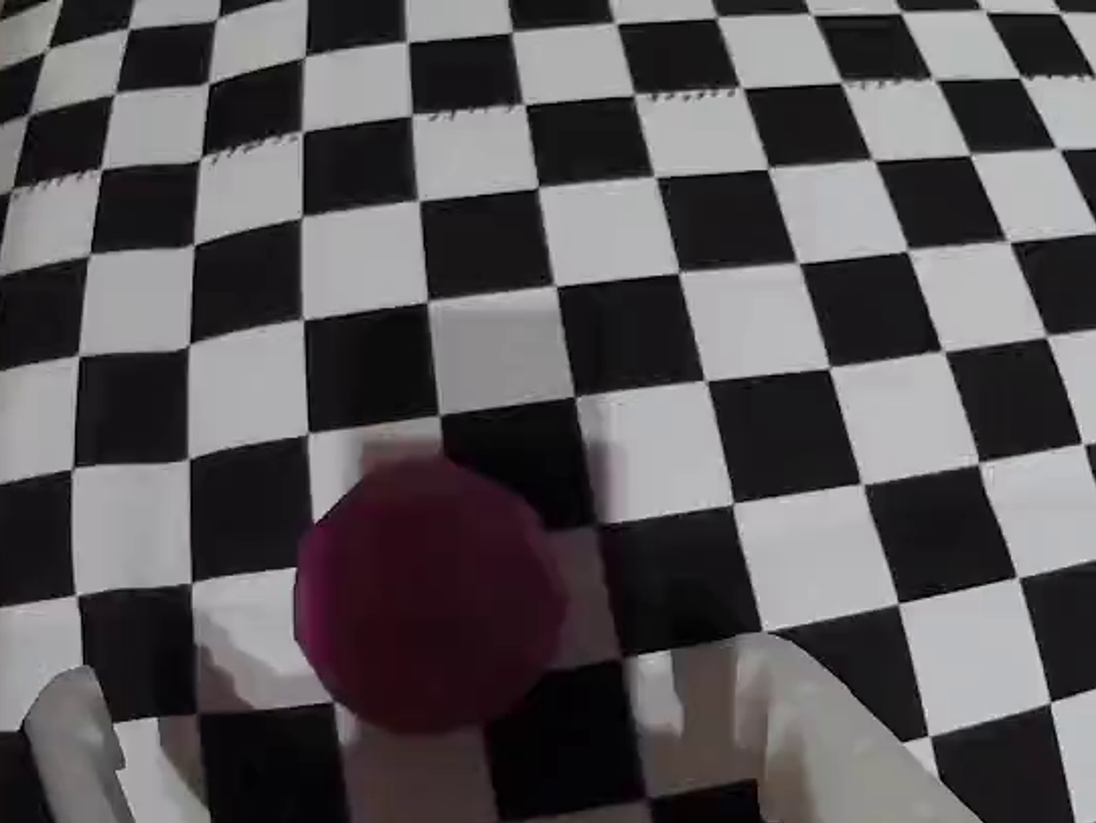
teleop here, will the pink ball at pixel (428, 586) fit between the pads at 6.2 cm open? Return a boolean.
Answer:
true
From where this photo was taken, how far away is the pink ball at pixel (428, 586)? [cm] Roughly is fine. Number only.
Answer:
13
